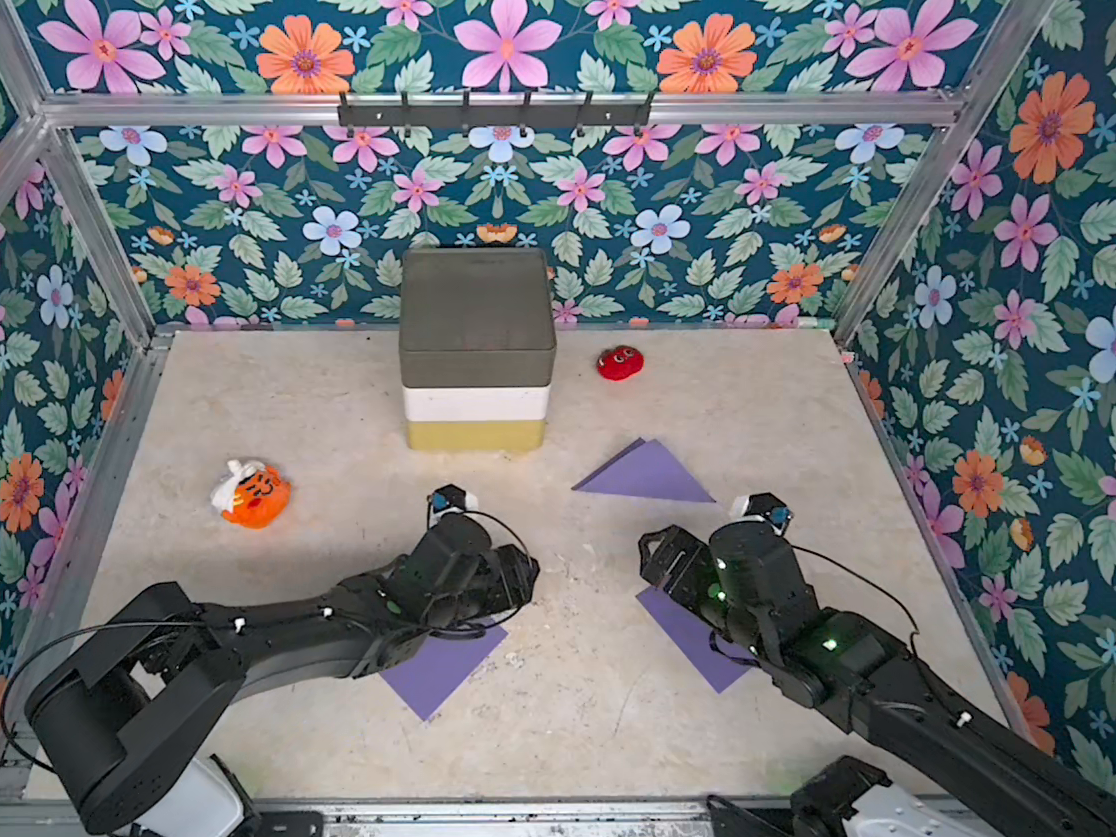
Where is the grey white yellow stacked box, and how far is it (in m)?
(479, 324), 1.189 m
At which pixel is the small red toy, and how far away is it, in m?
(618, 364), 1.138 m
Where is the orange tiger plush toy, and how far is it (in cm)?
(251, 494), 96.4 cm
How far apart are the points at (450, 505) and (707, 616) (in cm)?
28.7
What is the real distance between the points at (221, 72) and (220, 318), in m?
0.436
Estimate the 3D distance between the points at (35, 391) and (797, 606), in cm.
95.1
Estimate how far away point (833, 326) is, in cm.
124.3
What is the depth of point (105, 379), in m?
1.178
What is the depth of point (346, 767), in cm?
81.0
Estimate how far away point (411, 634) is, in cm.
66.6
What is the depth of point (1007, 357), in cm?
91.0
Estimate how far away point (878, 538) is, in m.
0.989
